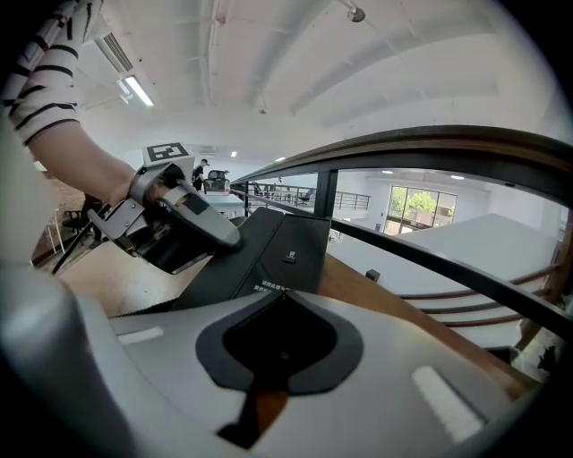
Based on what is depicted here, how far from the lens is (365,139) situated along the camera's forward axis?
0.897 ft

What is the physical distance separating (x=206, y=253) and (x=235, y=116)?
5349 millimetres

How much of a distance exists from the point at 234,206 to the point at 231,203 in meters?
0.03

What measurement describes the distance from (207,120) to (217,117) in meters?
0.34

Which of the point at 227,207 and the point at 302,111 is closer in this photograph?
the point at 227,207

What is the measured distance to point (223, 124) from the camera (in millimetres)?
3676

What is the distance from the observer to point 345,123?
4038 millimetres

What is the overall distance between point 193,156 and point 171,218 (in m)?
0.09

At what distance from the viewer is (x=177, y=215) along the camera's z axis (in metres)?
0.13

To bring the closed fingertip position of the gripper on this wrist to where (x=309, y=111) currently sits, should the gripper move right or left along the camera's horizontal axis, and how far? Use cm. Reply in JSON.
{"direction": "right", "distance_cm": 86.5}

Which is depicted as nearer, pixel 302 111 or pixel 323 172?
pixel 323 172

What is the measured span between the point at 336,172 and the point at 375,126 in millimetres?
5609

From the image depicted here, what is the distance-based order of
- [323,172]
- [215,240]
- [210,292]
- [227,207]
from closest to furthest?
[210,292], [215,240], [323,172], [227,207]

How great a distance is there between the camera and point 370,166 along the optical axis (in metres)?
0.29

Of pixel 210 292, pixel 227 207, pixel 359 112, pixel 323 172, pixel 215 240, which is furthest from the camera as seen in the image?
pixel 359 112

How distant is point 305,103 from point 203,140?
3.60 m

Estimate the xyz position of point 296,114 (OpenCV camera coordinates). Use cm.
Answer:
(44.8, -407.9, 408.7)

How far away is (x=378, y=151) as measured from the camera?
252 millimetres

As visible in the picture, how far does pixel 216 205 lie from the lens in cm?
107.3

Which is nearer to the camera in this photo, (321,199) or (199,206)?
(199,206)

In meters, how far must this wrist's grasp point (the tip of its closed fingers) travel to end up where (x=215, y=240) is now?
0.09

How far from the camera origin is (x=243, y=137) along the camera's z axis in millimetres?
4043

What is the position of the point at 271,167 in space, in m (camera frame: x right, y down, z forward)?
(-0.082, -0.383, 0.830)

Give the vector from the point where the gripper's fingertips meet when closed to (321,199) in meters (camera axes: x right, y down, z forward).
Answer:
(0.134, -0.145, 0.340)

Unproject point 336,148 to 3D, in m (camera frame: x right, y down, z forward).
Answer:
(0.155, -0.235, 0.359)

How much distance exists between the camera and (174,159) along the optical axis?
0.14 metres
